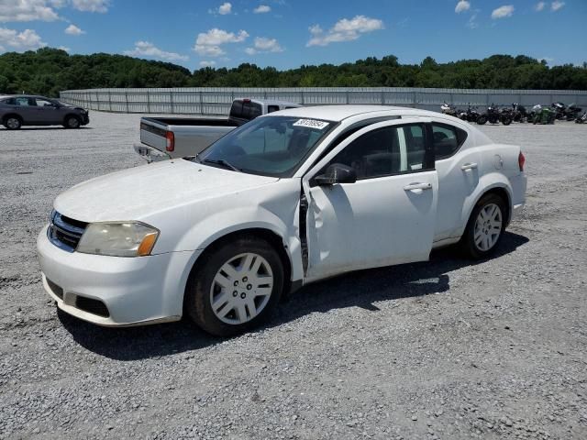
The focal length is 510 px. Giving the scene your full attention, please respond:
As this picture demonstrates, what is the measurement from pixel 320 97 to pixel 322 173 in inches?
1306

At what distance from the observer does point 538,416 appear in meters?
2.82

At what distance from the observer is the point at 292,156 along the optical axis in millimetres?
4125

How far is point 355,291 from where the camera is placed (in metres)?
4.53

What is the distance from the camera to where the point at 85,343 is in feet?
11.6

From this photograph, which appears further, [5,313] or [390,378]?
[5,313]

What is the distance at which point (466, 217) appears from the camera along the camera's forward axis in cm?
507

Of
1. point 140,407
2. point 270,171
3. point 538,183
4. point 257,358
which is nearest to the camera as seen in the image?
point 140,407

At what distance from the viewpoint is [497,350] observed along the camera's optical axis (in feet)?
11.6

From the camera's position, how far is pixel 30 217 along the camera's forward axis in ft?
22.1

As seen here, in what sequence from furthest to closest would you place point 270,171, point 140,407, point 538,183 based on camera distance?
1. point 538,183
2. point 270,171
3. point 140,407

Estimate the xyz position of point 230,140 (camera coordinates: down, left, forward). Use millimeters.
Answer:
(-749, 593, 4801)

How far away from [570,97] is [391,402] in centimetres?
4654

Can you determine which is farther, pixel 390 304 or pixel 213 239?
pixel 390 304

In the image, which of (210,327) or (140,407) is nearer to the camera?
(140,407)

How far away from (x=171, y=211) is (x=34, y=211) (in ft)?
15.4

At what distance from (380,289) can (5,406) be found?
302 centimetres

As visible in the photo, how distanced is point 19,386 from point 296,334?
5.91ft

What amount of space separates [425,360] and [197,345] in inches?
61.2

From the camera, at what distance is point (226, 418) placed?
9.06ft

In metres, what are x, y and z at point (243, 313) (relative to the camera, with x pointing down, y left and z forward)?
(0.67, 0.36, 3.64)

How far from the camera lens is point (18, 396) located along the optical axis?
2916 millimetres

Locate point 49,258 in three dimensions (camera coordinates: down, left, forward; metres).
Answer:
(0.26, 1.64, 3.43)
